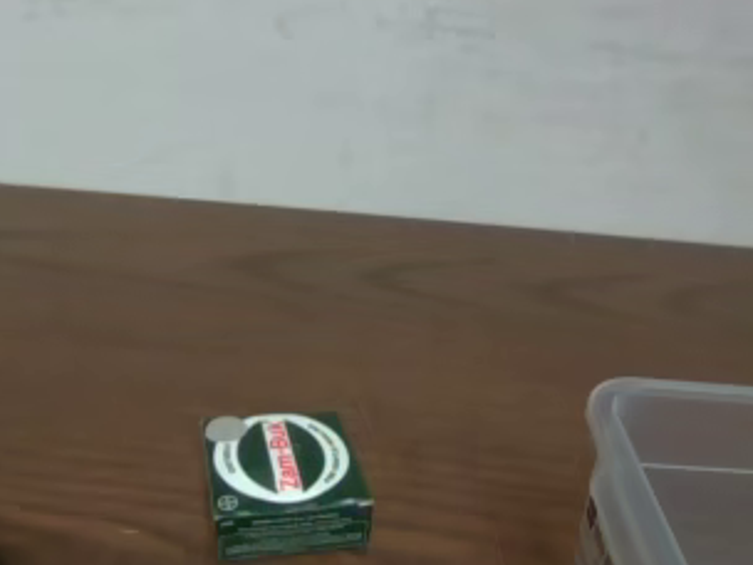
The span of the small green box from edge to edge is 6 cm.
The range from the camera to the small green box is 32 cm.
